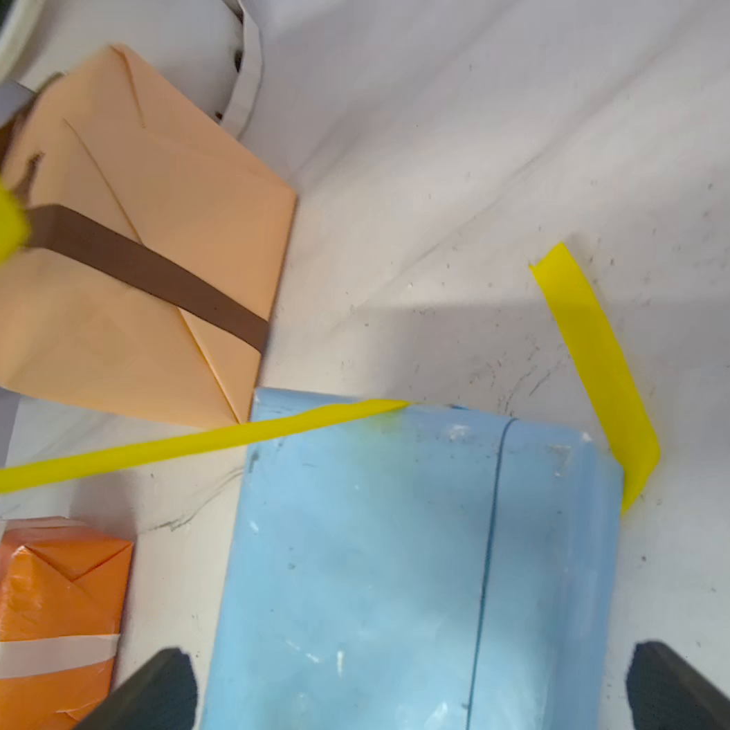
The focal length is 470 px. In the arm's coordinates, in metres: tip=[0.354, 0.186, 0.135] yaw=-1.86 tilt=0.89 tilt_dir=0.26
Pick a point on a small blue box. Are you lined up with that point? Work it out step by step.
Small blue box: at (406, 684)
Spot straight below the gripper: (486, 637)
Gap right in the picture ≈ -0.026 m
Gap up in the picture ≈ -0.014 m
Picture right, in the arm's axes = (cos(yaw), sin(yaw)) = (cos(-1.86), sin(-1.86)) = (-0.285, -0.958)
Picture up, in the arm's axes = (-sin(yaw), cos(yaw)) = (0.958, -0.285)
Move = gap right · picture right + gap up · picture up = -0.026 · (-0.285, -0.958) + (-0.014) · (0.958, -0.285) = (-0.006, 0.029) m
Goal = tip + move = (0.354, 0.186) + (-0.006, 0.029) = (0.348, 0.215) m
Length of the move = √((-0.006)² + 0.029²) = 0.030 m
Lined up (within 0.02 m)? 0.030 ≥ 0.02, so no
